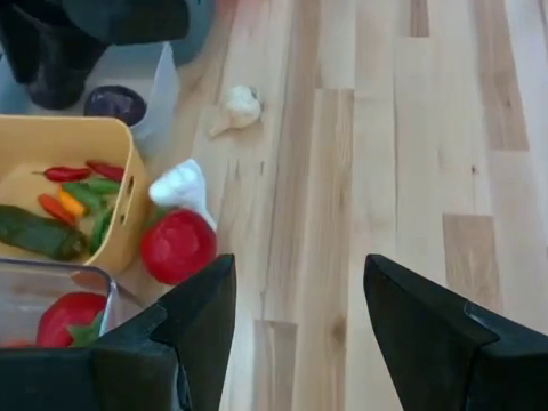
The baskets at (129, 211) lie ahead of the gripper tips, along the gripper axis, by 8in.
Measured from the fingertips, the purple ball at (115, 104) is 14in away.
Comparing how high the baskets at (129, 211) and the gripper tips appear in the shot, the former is higher.
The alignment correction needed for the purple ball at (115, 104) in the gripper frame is 7in left and 1in up.
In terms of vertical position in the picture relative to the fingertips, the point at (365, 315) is further down.
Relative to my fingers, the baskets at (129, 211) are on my left.
